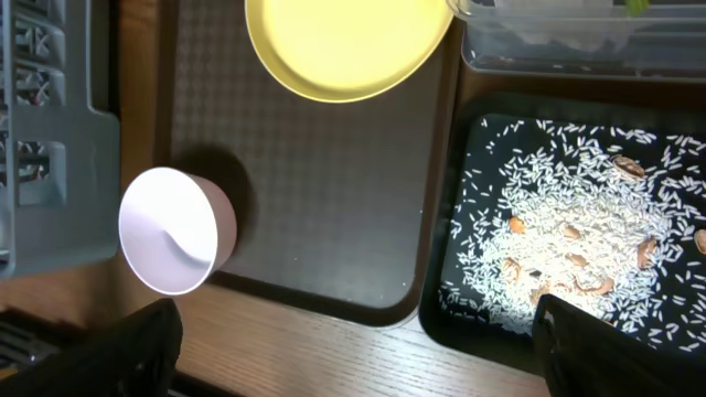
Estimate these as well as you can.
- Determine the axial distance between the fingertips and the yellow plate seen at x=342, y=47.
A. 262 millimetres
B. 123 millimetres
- A
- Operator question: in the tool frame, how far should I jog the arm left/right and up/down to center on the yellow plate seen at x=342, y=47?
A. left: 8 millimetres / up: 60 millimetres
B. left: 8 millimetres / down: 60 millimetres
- A
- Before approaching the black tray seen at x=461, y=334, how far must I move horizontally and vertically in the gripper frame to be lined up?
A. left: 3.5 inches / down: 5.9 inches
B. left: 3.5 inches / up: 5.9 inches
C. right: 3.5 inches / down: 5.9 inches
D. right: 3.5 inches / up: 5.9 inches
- C
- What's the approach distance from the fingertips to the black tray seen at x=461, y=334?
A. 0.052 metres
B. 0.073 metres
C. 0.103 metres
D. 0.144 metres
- D
